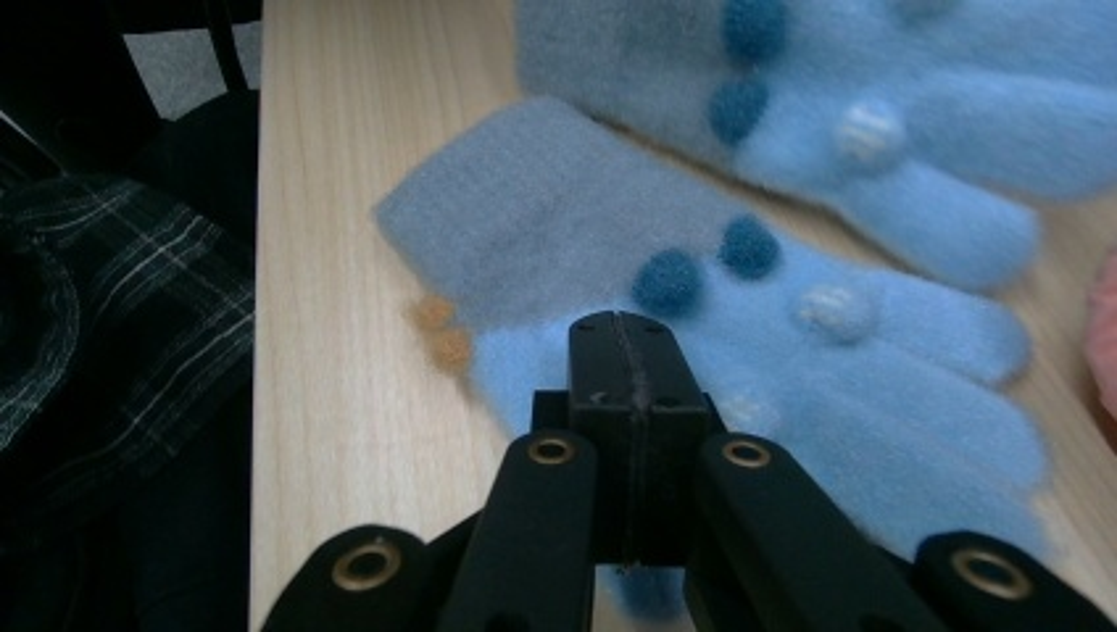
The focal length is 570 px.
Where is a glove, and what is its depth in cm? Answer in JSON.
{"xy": [846, 356], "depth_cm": 11.6}
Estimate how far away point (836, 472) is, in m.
0.095
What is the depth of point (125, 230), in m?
0.214
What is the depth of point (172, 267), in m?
0.211
